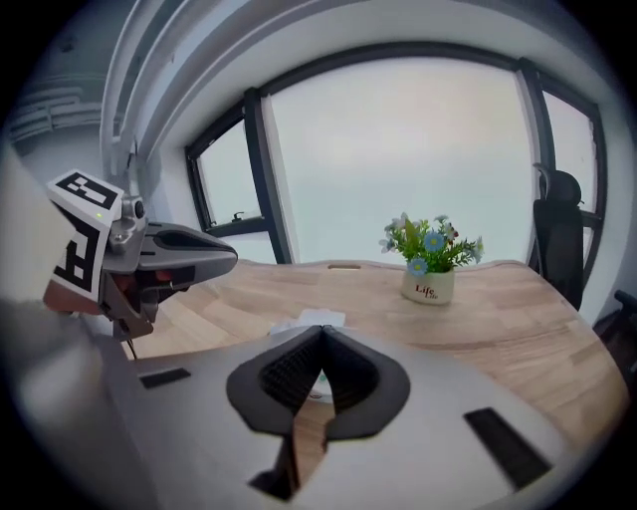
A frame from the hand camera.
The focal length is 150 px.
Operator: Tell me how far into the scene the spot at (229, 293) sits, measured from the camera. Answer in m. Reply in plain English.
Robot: Measured from the camera, the spot at (229, 293) is 0.473 metres away.
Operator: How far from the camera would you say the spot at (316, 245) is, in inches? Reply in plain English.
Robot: From the viewpoint of this photo, the spot at (316, 245) is 38.8 inches away.
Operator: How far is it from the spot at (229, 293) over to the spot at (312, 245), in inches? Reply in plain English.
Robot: The distance of the spot at (229, 293) from the spot at (312, 245) is about 24.3 inches.
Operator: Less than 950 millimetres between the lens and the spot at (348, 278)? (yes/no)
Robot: yes
